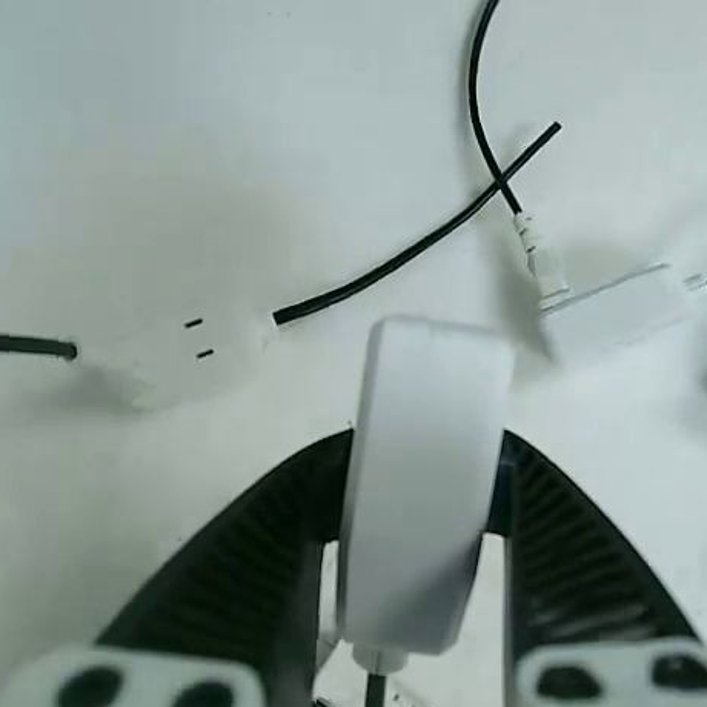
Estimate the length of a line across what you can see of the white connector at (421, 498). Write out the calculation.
Actual size ≈ 2.4 cm
Opposite edges: (346, 487), (489, 509)
Apparent size = √((489 − 346)² + (509 − 487)²) = 145 px
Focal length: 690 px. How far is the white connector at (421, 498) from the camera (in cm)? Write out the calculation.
Distance = focal length × actual size / apparent size = 690 × 2.4 / 145 = 11.4 cm
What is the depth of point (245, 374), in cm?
25.6
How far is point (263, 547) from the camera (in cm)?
10.0
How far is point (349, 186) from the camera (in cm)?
26.7
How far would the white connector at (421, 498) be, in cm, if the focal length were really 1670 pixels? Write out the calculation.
Distance = focal length × actual size / apparent size = 1670 × 2.4 / 145 = 27.6 cm
